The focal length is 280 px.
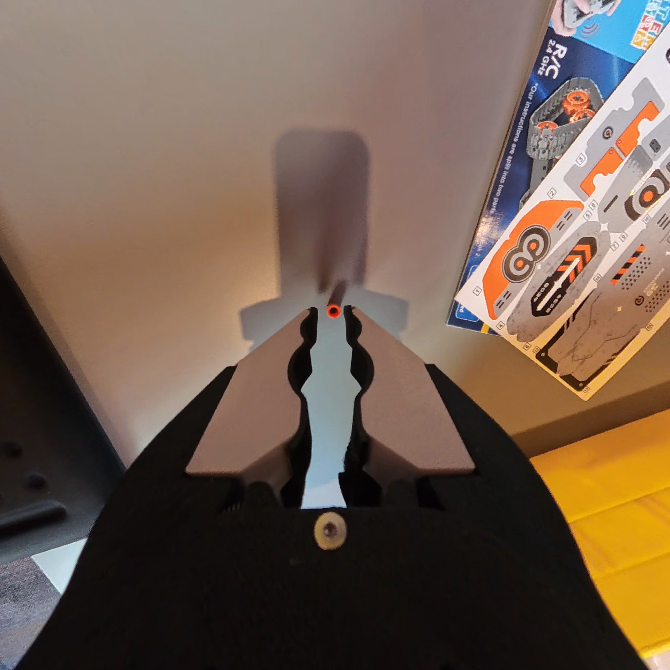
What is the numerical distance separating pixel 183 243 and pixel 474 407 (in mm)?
151

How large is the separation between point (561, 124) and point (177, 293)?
0.223 metres

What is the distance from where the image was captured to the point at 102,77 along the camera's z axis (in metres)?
0.125

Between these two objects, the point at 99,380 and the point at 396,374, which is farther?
the point at 99,380

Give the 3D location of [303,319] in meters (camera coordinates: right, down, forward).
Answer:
(-0.013, -0.007, 0.121)

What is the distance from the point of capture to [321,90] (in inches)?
5.32

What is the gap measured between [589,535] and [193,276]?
0.818 ft

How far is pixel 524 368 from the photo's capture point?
7.40 inches

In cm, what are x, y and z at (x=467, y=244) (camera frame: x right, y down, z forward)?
(7.7, -5.3, 16.3)

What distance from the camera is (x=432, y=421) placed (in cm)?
7.5

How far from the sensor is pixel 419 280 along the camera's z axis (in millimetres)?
165

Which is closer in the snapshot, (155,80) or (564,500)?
(155,80)

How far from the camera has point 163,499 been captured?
5.9 cm

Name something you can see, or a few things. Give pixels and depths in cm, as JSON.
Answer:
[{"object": "small orange plastic tube", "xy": [333, 310], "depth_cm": 16.1}]

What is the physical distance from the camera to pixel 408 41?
0.439 feet

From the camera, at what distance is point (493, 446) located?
0.069 meters

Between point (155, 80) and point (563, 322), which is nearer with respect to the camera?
point (155, 80)

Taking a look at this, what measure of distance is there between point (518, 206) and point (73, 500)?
29.5cm
